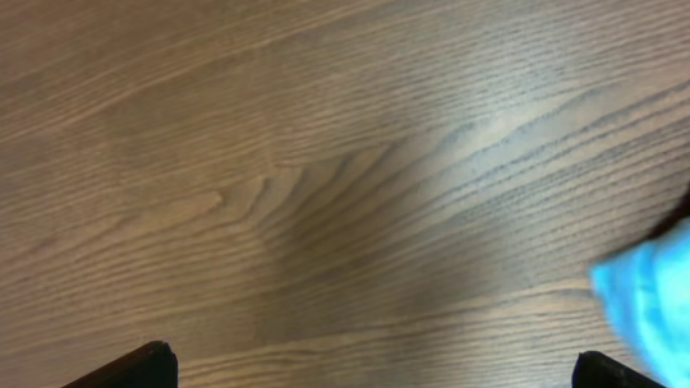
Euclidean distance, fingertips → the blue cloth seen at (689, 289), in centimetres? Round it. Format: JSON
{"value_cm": 26}
